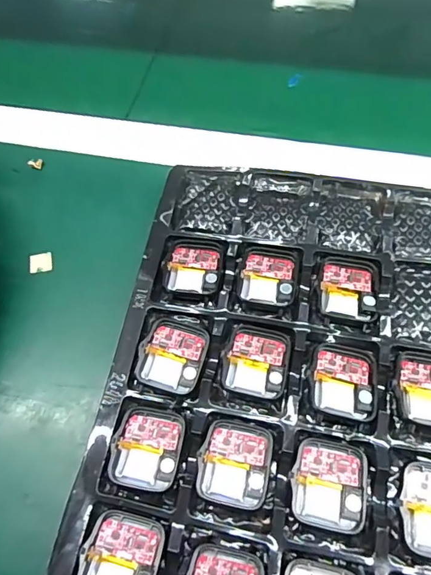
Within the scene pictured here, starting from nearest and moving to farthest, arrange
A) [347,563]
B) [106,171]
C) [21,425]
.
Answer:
1. [347,563]
2. [21,425]
3. [106,171]

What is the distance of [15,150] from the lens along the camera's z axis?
380 millimetres

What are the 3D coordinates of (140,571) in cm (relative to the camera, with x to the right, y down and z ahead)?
(-3.7, 13.9, 22.3)

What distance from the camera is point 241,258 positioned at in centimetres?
29.9

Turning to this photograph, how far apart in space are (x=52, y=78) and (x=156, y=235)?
2.017 ft

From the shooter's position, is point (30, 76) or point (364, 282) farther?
point (30, 76)

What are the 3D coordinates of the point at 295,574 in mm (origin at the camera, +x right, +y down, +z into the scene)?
(38, 138, 218)

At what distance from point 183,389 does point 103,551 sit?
3.50 inches

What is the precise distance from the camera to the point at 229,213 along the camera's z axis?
12.48 inches

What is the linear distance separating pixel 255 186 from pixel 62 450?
218mm

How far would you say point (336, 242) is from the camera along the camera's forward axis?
0.301 m

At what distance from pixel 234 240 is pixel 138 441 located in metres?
0.141

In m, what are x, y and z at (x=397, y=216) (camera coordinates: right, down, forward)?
(0.125, -0.049, 0.308)

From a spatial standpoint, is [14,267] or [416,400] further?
[14,267]

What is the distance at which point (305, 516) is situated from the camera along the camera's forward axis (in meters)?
0.229

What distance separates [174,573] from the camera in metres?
0.225

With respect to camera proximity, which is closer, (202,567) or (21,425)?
(202,567)

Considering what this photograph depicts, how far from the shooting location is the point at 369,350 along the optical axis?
268 millimetres

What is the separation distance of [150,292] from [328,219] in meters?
0.131

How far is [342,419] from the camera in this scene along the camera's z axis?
248mm

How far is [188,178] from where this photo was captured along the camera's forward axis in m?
0.333

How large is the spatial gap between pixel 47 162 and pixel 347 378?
29.1 centimetres

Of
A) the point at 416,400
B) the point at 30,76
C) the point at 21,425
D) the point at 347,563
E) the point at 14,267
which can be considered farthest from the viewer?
the point at 30,76
